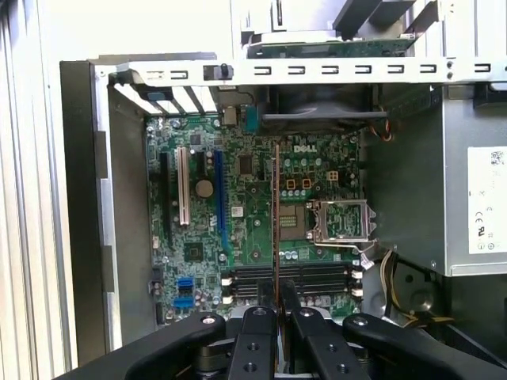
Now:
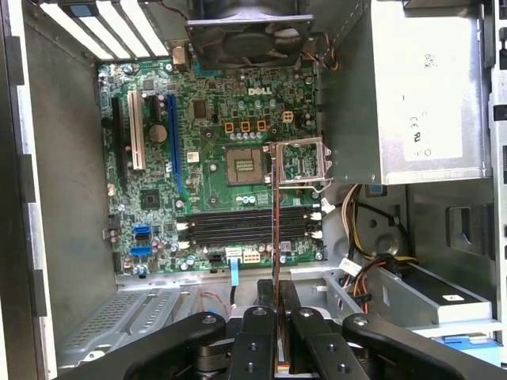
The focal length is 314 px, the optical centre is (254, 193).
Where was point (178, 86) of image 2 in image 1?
[225, 141]
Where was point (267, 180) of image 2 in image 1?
[309, 236]
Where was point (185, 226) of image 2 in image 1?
[229, 281]
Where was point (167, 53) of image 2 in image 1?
[216, 110]
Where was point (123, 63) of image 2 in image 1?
[172, 118]
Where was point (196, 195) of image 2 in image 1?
[239, 249]
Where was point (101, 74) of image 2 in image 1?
[149, 128]
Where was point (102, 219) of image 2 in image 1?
[147, 272]
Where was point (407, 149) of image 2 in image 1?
[471, 242]
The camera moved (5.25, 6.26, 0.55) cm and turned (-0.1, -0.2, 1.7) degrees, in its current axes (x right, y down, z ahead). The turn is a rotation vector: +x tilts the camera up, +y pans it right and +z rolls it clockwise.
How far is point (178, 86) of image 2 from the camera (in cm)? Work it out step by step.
In image 1: (225, 141)
Lens distortion: small
Corrected for the turn = (225, 141) rotated by (0.1, 0.2, -1.7) degrees = (225, 141)
Disparity in y = 141 - 86 = 55 px
Pixels from centre = 141 - 193 = -52 px
Depth = (focal length × move down - pixels from centre × move ahead) / disparity = (314 × 6.26 - (-52) × 0.55) / 55 = (1965.64 - (-28.6)) / 55 = 1994.24 / 55 = 36.3 cm
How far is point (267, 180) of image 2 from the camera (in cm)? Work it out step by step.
In image 1: (309, 236)
Lens distortion: small
Corrected for the turn = (309, 236) rotated by (0.1, 0.2, -1.7) degrees = (311, 234)
Disparity in y = 234 - 180 = 54 px
Pixels from centre = 234 - 193 = 41 px
Depth = (focal length × move down - pixels from centre × move ahead) / disparity = (314 × 6.26 - 41 × 0.55) / 54 = (1965.64 - 22.55) / 54 = 1943.09 / 54 = 36.0 cm
